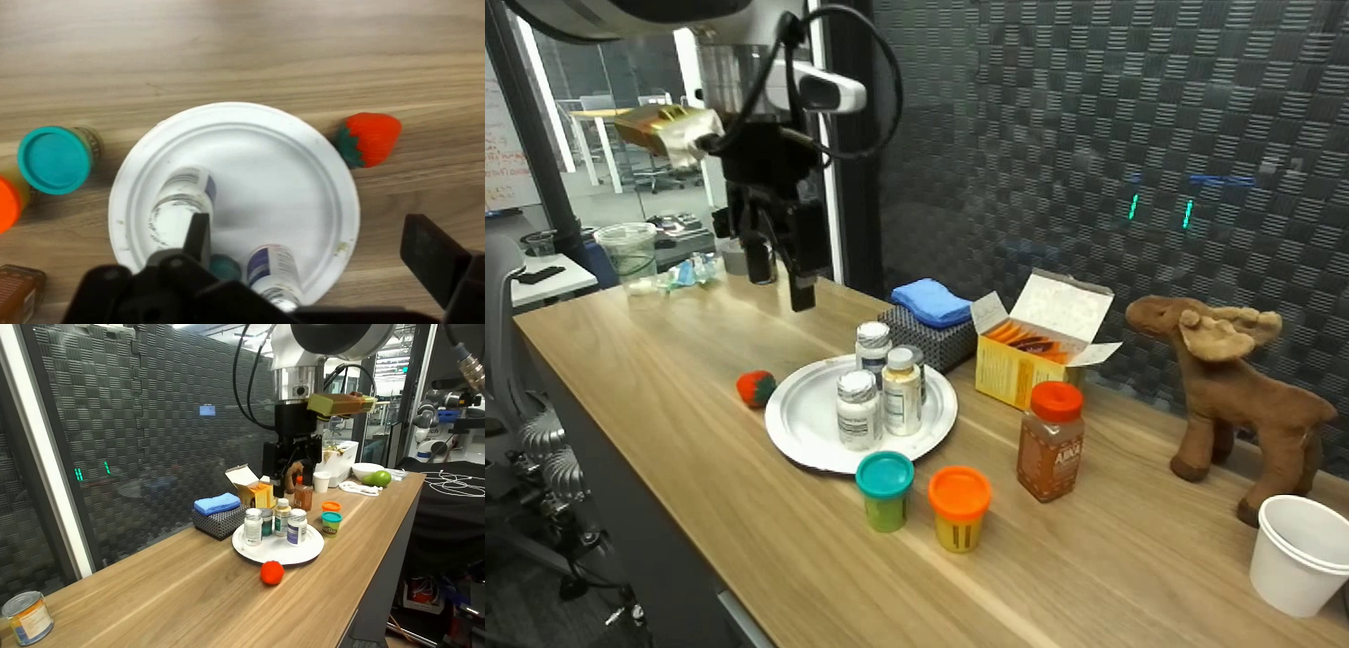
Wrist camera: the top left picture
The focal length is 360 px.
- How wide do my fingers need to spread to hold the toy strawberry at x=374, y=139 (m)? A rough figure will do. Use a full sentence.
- In reality, the toy strawberry at x=374, y=139 is 0.05 m wide.
